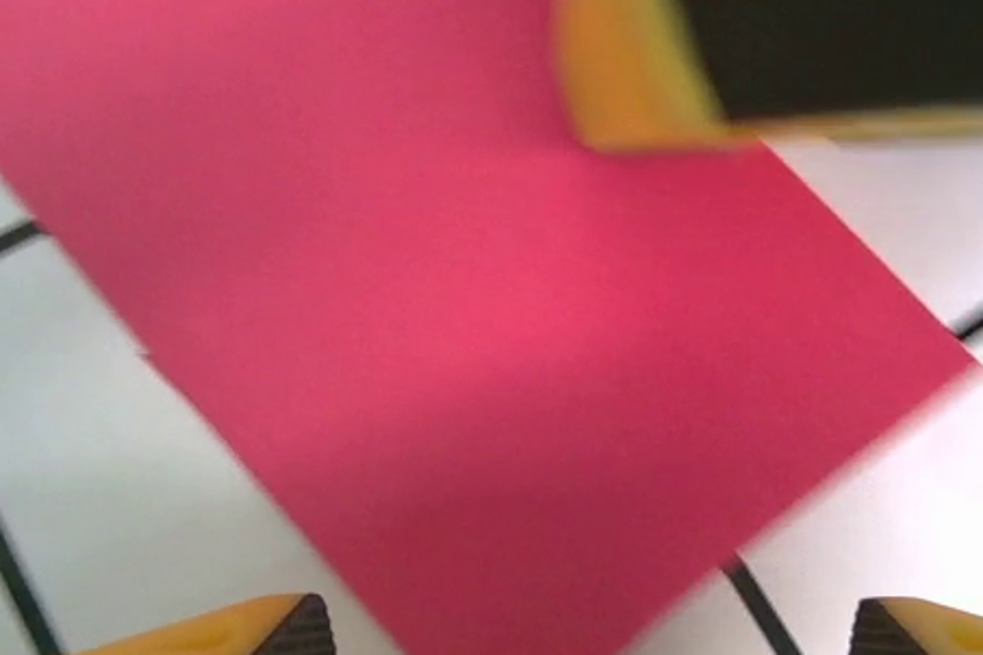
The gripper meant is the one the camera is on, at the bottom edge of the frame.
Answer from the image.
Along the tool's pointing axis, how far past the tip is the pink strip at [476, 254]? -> 3 inches
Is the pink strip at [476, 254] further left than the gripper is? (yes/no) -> Yes
